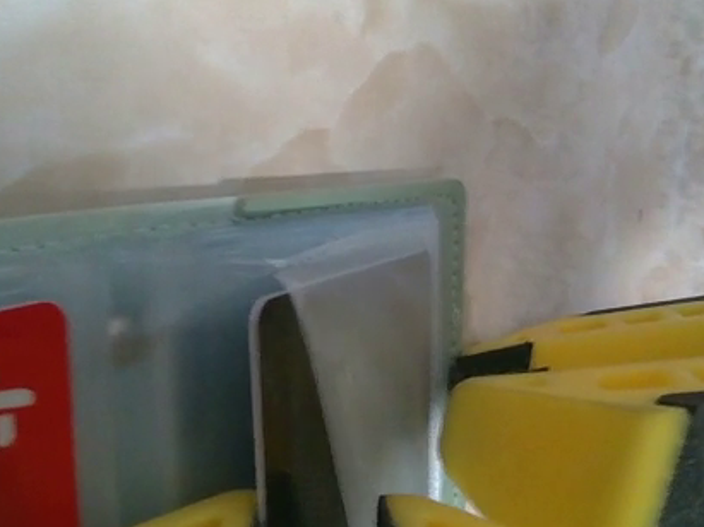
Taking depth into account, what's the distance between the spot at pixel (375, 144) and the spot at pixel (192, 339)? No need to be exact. I'd say 5 centimetres.
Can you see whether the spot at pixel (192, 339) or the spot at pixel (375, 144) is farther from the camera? It's the spot at pixel (375, 144).
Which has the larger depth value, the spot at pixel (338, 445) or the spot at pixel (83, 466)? The farther one is the spot at pixel (338, 445).
